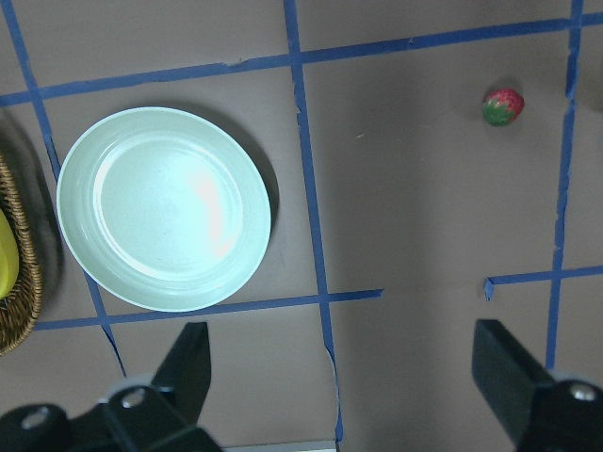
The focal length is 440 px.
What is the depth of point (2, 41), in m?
0.383
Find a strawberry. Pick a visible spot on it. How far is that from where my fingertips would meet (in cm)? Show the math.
Where the fingertips would meet: at (340, 331), depth: about 15.9 cm
Strawberry: at (503, 104), depth: about 36.6 cm
Forward = object depth - fingertip depth = 36.6 - 15.9 = 20.7 cm
Right of the fingertips: about 15.0 cm
Down from the fingertips: about -13.9 cm
Straight-line distance = sqrt(forward^2 + right^2 + down^2) = sqrt(20.7^2 + 15.0^2 + (-13.9)^2) = 29.1 cm
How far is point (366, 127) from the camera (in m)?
0.402
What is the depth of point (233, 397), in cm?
50.7
